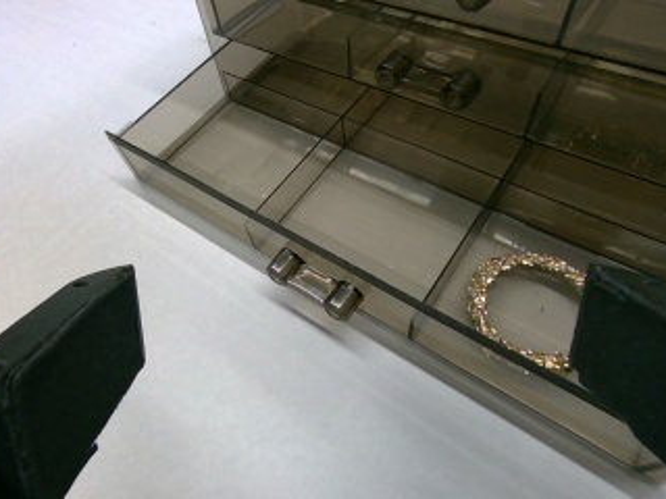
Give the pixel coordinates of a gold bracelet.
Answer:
(521, 308)

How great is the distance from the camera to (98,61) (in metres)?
0.277

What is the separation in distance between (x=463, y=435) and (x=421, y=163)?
10.7 cm

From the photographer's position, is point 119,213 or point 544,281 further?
point 119,213

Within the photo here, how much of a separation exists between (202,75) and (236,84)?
18mm

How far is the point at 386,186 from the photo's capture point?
198 millimetres

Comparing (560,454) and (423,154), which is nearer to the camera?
(560,454)

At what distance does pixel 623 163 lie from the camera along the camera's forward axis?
142mm

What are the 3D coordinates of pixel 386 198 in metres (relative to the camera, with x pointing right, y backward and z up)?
(0.022, -0.194, 0.022)

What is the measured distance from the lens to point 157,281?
180 mm

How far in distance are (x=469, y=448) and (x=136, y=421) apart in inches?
4.24

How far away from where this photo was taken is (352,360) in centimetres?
15.5

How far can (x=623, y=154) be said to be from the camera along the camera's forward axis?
0.460 feet

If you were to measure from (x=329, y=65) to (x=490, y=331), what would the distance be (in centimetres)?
11.9

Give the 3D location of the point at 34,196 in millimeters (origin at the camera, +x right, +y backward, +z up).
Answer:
(-146, -214, 26)

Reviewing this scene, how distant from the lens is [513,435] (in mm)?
138

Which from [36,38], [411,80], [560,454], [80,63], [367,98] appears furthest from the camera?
[36,38]

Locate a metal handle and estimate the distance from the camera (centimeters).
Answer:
(315,283), 15.5 centimeters

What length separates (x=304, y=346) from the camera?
0.522 ft
